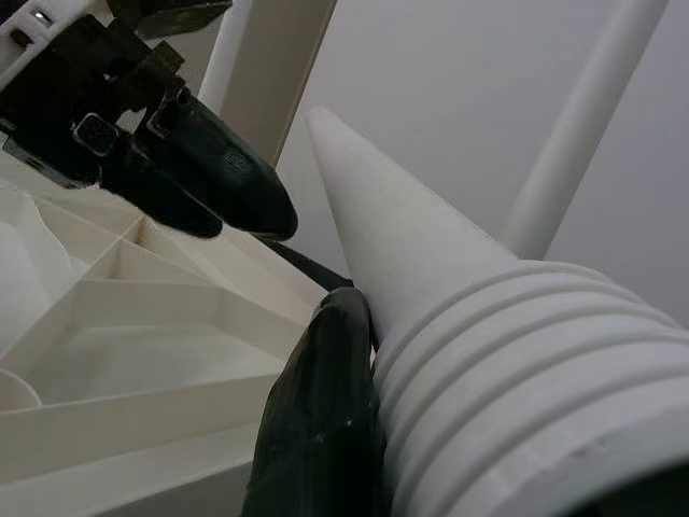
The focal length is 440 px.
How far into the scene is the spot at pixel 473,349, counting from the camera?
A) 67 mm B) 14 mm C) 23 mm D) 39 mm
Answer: A
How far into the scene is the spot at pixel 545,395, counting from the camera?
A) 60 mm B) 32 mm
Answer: A
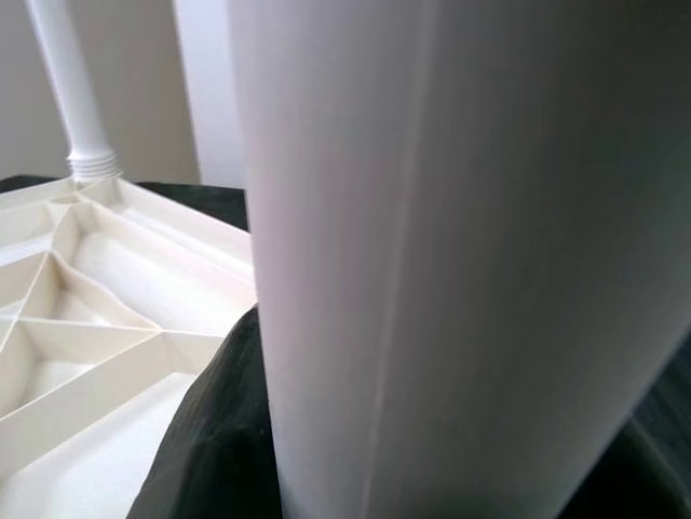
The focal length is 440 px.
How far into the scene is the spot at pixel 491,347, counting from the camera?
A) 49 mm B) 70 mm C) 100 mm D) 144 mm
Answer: A
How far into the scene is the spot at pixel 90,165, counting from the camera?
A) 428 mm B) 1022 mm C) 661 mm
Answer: A
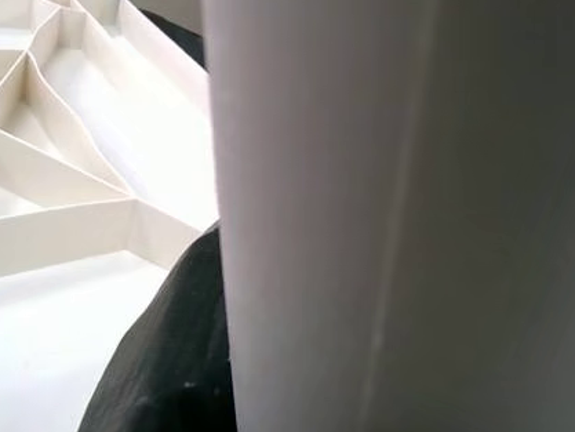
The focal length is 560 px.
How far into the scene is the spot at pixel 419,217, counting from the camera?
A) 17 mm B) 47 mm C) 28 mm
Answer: B
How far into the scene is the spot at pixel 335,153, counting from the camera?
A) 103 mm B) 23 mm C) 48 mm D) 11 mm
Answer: C
